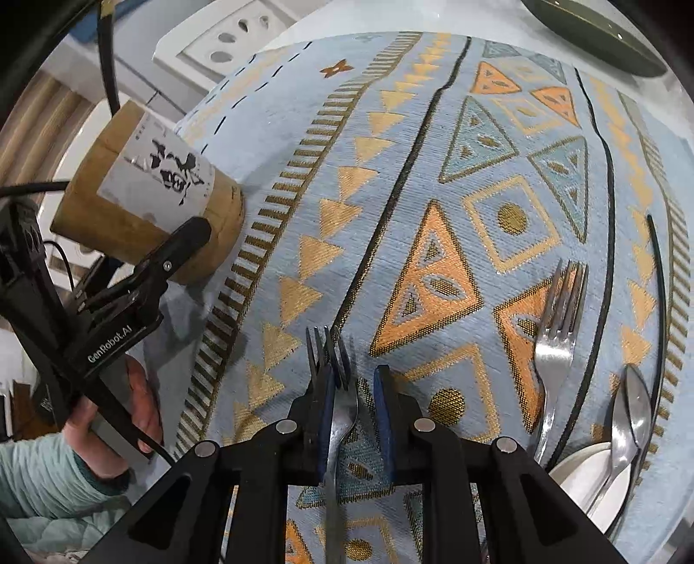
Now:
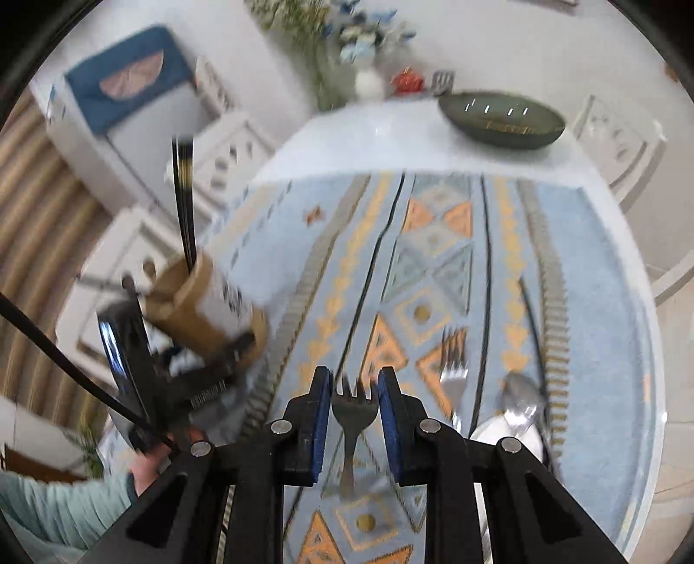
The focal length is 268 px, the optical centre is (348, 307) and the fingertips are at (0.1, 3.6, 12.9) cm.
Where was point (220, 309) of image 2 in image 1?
[146, 186]
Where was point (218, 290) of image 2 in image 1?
[143, 156]
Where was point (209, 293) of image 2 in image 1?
[124, 161]
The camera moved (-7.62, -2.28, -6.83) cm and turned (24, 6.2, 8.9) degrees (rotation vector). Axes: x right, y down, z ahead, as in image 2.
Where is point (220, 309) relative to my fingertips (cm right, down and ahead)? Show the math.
Same point in image 1: (146, 186)
Lens distortion: too large to triangulate
Depth ~ 20.3 cm
Right of the camera ~ -10.6 cm
Down from the camera ~ 0.2 cm
From the fingertips = (right, down, depth) - fingertips = (-10.6, 0.2, 20.3) - (0.1, 3.6, 12.9) = (-10.7, -3.4, 7.4) cm
Between the fingers? no
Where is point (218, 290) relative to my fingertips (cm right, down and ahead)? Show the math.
Same point in image 1: (143, 156)
Lens distortion: too large to triangulate
Depth ~ 20.0 cm
Right of the camera ~ -10.6 cm
Down from the camera ~ -1.3 cm
From the fingertips = (right, down, depth) - fingertips = (-10.6, -1.3, 20.0) - (0.1, 3.6, 12.9) = (-10.7, -4.9, 7.1) cm
Between the fingers? no
